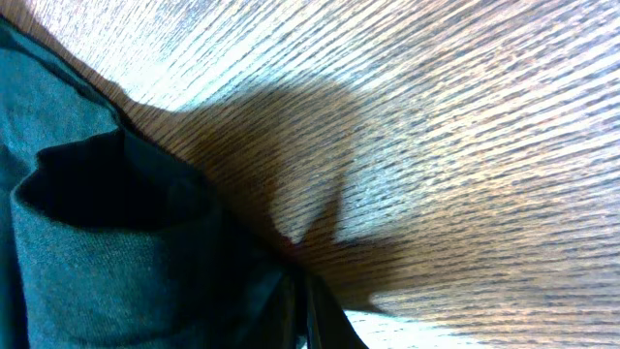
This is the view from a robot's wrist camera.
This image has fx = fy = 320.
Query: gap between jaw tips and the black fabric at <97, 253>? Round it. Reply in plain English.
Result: Approximately 0.06 metres.
